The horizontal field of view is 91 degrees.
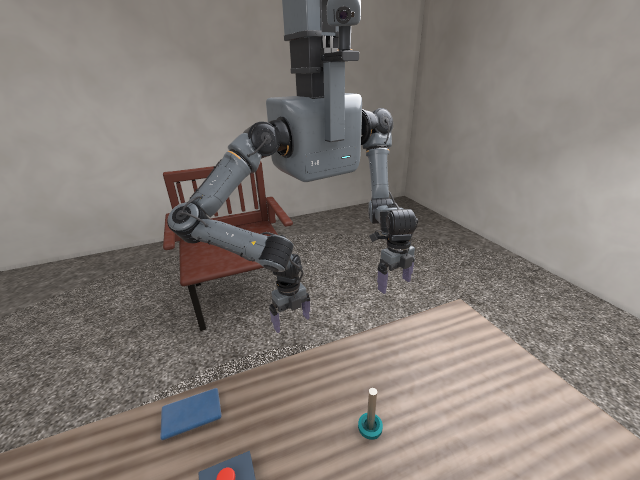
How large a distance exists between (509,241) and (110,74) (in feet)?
13.411

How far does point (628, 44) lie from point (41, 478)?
3.561 m

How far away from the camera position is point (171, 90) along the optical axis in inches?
118.43

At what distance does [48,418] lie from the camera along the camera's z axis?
174.7 cm

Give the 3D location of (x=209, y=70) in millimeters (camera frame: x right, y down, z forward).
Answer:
(-1080, -1657, 3055)

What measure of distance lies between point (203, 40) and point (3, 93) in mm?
1696

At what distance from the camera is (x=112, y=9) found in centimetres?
261.2

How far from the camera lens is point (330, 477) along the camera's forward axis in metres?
0.797

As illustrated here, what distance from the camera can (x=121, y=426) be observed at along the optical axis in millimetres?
930

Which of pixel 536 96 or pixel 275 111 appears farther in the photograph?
pixel 536 96

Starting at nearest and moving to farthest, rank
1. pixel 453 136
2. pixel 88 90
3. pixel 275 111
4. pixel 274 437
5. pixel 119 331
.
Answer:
pixel 274 437
pixel 275 111
pixel 119 331
pixel 88 90
pixel 453 136

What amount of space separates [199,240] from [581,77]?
2.961 metres

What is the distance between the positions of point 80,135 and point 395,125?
3.461 m

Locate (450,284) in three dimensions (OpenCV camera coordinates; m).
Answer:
(1.135, 0.387, 2.718)

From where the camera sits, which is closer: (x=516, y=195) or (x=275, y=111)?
(x=275, y=111)

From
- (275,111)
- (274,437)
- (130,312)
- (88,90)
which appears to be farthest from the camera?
(88,90)

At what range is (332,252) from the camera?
3256 millimetres

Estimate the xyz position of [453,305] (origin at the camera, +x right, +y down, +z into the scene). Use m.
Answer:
(0.581, 0.285, 1.359)

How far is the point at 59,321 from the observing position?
2.446m

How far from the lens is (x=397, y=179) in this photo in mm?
4476

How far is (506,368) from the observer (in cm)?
106.9

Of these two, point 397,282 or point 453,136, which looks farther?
point 453,136

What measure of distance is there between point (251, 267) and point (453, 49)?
3.129 m
